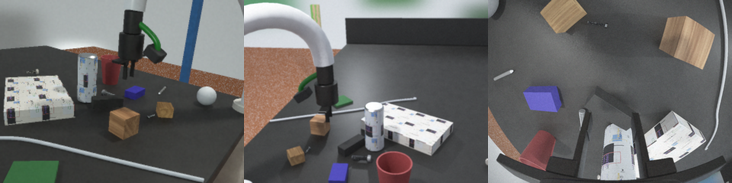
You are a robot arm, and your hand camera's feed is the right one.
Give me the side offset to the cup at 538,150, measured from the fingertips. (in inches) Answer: 6.1 inches to the left
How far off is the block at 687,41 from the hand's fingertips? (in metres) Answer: 0.106 metres
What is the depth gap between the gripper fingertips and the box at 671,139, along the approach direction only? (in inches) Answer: 2.4 inches
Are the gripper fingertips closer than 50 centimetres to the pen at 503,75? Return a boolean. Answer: true
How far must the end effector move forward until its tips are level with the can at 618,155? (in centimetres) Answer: 2.3 centimetres
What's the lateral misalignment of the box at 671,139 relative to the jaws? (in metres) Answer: 0.118 metres to the right
